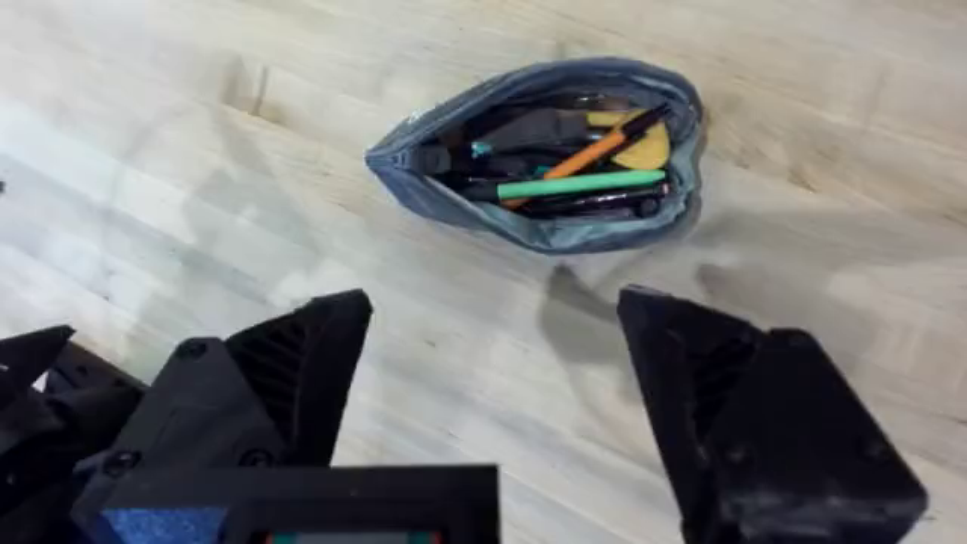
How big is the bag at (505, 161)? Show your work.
Actual size ≈ 21.7 cm
Opposite edges: (373, 170), (700, 148)
Size in pixels = √((700 - 373)² + (170 - 148)²) = 328 px
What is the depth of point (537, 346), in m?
0.429
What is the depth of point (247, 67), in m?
0.499
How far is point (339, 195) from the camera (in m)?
0.476
